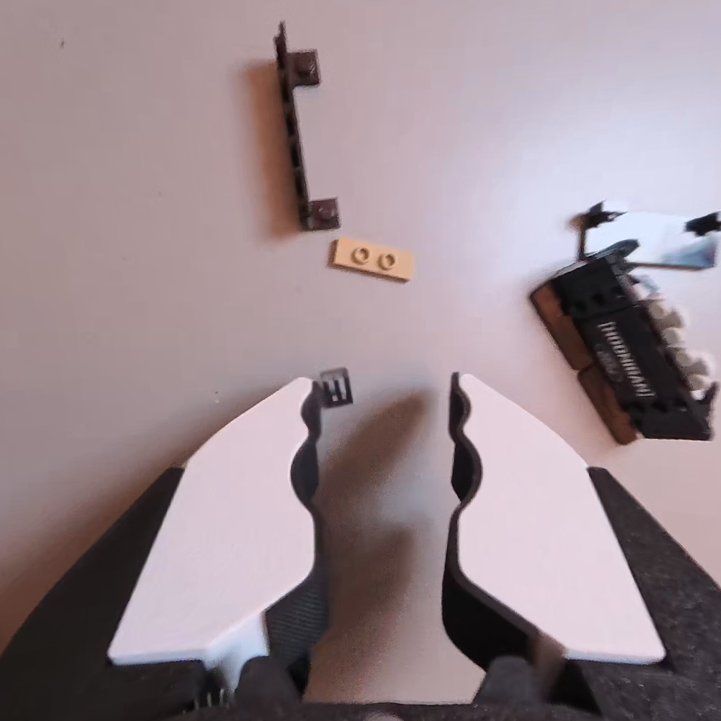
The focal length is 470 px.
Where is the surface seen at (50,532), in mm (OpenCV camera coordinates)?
(-93, 53, 144)

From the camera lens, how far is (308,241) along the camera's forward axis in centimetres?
15.0

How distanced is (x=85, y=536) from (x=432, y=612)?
11.5 cm

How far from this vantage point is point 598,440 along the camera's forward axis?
16.0cm

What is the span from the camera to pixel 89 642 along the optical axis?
0.06m

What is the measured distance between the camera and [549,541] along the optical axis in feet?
0.24

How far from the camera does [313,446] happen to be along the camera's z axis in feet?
0.33

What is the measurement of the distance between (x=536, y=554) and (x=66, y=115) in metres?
0.16

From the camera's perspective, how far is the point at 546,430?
0.10m

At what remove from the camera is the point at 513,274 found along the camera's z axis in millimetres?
156

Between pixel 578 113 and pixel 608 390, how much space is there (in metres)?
0.09

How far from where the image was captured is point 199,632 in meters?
0.06

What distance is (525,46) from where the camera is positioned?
155 millimetres

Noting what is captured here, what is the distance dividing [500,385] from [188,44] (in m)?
0.14

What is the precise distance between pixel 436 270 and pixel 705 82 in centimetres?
10.9

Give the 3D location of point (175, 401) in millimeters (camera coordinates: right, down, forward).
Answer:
(-56, 14, 147)

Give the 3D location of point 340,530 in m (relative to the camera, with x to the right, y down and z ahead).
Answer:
(-0.006, 0.057, 0.152)
